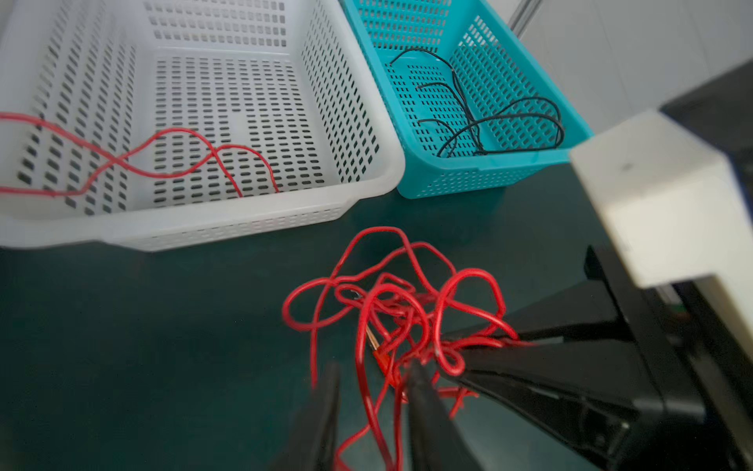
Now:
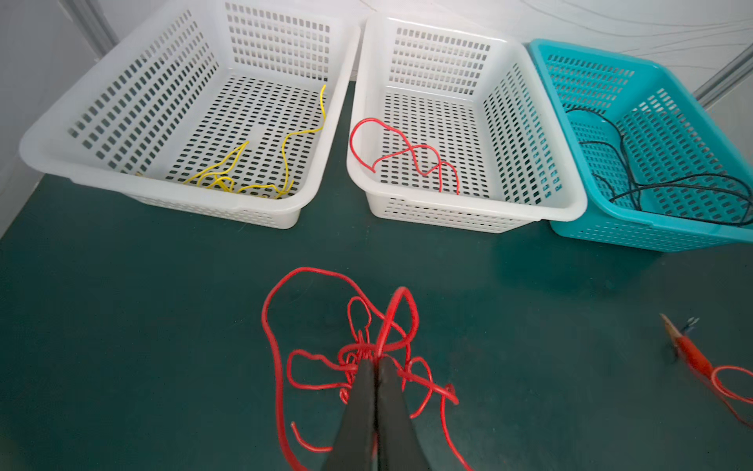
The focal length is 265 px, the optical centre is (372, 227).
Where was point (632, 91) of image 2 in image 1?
[454, 22]
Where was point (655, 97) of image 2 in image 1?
[474, 26]
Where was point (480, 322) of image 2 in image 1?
[326, 344]
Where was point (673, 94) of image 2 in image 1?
[487, 20]
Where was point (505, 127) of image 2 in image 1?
[324, 82]
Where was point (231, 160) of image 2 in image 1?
out of view
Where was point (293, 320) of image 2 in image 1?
out of view
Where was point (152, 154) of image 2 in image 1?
out of view
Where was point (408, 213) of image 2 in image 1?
[187, 236]
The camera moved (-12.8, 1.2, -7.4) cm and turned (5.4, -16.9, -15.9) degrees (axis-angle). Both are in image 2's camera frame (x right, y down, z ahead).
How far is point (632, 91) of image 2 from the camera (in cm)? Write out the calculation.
Same point in image 1: (454, 22)
Lens distortion: small, but non-square pixels can throw off triangulation
Estimated depth ~ 49.3 cm
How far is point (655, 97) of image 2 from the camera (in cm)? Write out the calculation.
Same point in image 1: (474, 26)
Lens distortion: small, but non-square pixels can throw off triangulation
Estimated depth ~ 46.3 cm
